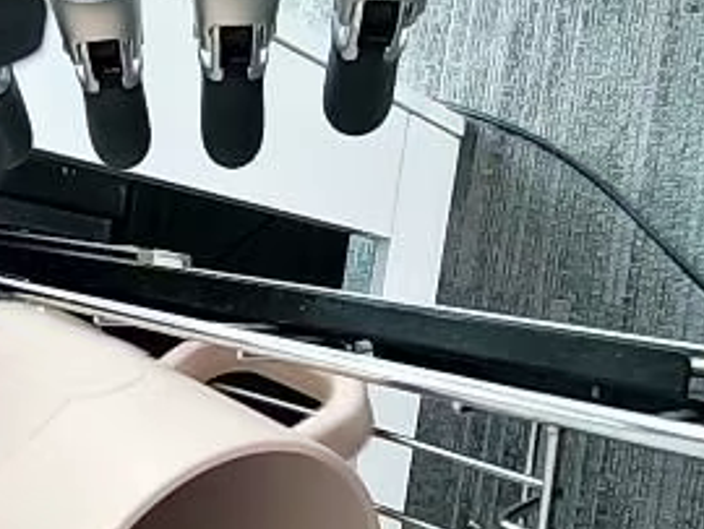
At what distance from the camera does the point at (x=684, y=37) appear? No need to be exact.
roughly 0.83 m

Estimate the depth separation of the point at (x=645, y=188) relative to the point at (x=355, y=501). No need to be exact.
roughly 0.67 m

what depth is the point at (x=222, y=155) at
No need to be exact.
roughly 0.21 m

